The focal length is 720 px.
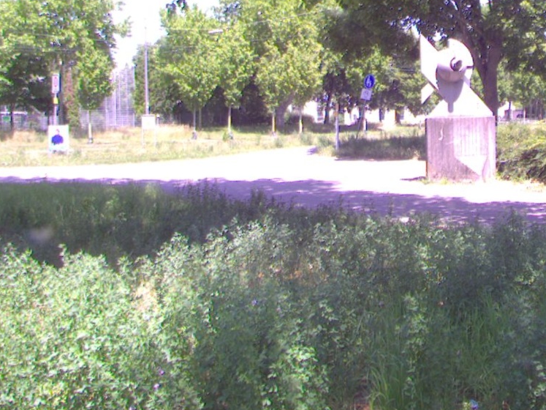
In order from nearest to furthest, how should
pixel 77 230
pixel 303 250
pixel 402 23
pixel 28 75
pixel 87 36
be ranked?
pixel 303 250
pixel 77 230
pixel 402 23
pixel 87 36
pixel 28 75

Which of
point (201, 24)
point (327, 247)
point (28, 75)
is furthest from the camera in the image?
point (28, 75)

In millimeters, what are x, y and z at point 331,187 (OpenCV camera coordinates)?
(1345, -389, 16381)

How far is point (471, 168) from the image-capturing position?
1516cm

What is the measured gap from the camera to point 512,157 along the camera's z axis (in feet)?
50.5

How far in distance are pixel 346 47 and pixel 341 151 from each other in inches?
150

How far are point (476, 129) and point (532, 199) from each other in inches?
134

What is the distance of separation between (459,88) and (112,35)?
45.5 meters

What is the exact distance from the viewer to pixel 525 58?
29021mm

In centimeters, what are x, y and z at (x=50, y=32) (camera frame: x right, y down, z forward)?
(-1656, -1263, 5712)

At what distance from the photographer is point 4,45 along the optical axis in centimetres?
5273

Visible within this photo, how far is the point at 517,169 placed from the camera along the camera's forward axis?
15.4 meters

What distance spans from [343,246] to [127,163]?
812 inches

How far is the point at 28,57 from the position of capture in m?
64.5

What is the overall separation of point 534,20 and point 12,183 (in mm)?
14640

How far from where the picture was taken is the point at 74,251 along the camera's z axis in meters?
8.46

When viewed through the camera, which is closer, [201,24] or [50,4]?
[50,4]

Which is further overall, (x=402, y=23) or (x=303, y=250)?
(x=402, y=23)

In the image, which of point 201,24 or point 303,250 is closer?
point 303,250

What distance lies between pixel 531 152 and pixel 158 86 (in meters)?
62.8

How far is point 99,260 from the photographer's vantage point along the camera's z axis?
7.93 meters

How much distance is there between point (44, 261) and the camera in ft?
24.2

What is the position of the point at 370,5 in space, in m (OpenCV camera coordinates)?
(3.26, -6.38, 23.40)
